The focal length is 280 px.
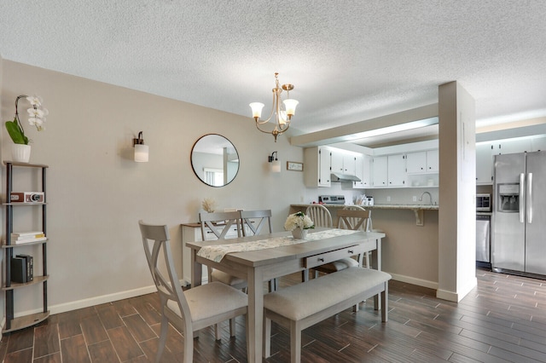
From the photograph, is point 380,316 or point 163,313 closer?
point 163,313

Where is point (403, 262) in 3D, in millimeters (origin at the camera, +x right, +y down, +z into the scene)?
(1754, 1080, 3686)

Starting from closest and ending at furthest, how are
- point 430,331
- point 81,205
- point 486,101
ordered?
point 430,331 < point 81,205 < point 486,101

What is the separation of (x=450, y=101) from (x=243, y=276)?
9.59 feet

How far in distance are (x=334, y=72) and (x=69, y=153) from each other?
287cm

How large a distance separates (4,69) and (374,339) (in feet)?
13.2

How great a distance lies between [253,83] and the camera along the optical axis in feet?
10.1

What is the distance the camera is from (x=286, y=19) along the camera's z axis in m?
1.97

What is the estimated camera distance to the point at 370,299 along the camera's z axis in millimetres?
3123

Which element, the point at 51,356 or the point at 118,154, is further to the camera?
the point at 118,154

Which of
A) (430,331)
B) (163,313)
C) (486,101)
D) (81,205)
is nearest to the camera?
(163,313)

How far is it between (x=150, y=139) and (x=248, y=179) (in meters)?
1.58

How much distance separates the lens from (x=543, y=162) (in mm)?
3947

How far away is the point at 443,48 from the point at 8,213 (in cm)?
398

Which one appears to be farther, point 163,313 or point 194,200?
point 194,200

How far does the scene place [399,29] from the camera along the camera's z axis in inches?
81.7

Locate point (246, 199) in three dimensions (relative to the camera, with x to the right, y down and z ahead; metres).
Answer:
(-0.42, 0.29, 4.34)

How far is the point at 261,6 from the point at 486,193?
5167 millimetres

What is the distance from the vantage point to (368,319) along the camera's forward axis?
257cm

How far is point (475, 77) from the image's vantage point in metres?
2.94

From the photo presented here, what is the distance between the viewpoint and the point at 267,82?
10.00 ft

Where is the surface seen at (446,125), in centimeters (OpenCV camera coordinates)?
(195, -63, 310)

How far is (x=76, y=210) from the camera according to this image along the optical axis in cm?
288
